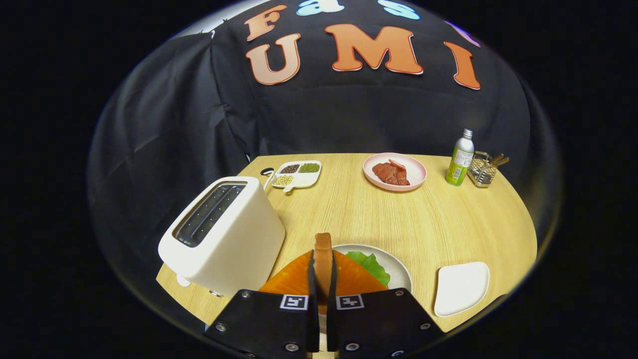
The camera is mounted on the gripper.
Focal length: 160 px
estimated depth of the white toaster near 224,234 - 0.15 m
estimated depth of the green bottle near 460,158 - 0.33 m
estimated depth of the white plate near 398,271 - 0.22 m
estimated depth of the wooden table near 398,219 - 0.34 m
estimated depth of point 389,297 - 0.06 m
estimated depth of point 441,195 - 0.38 m
